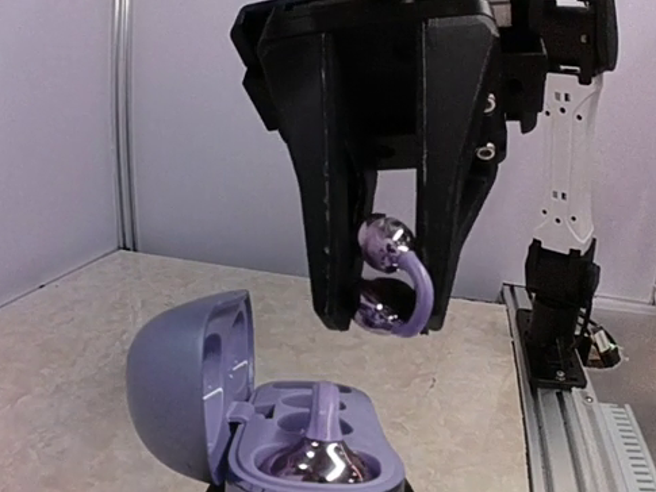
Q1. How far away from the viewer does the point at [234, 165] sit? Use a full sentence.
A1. The camera sees the point at [234, 165] at a depth of 33.2 inches.

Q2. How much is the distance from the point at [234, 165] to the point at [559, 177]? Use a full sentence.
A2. Taking depth into account, the point at [234, 165] and the point at [559, 177] are 22.0 inches apart.

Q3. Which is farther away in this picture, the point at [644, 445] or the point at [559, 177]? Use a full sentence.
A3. When the point at [644, 445] and the point at [559, 177] are compared by camera distance, the farther is the point at [559, 177].

